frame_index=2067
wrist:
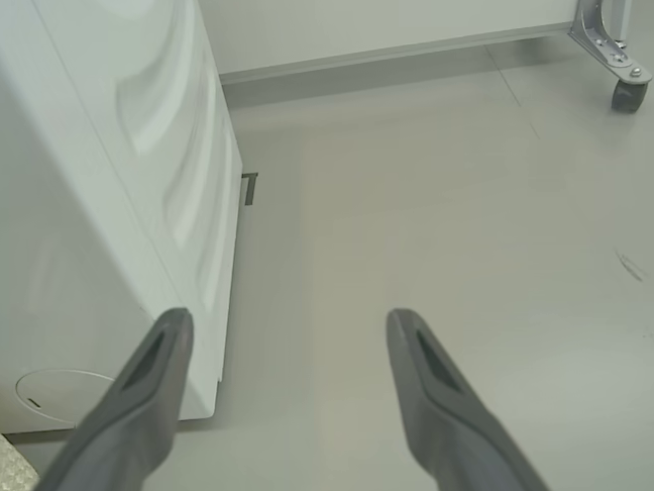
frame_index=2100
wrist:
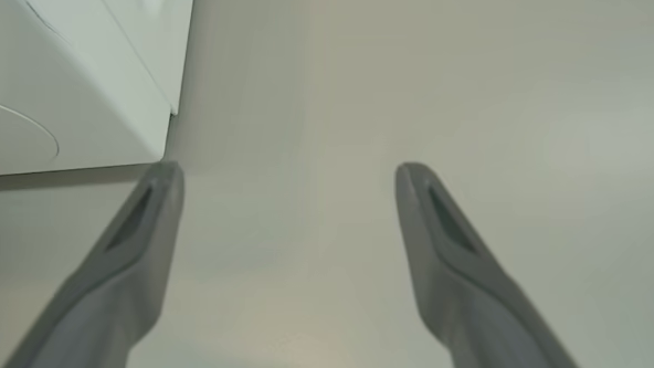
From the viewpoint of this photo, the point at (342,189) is 408 millimeters away.
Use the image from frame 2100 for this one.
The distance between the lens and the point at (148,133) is 372 millimeters.
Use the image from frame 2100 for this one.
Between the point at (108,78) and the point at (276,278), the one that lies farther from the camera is the point at (276,278).
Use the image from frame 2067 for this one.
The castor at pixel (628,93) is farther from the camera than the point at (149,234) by 477 millimeters.
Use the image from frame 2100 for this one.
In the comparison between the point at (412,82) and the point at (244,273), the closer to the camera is the point at (244,273).
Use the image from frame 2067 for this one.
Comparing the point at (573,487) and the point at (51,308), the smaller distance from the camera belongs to the point at (51,308).
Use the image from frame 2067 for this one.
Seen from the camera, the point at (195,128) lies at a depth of 581 millimeters.
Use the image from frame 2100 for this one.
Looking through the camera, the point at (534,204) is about 385 millimeters away.
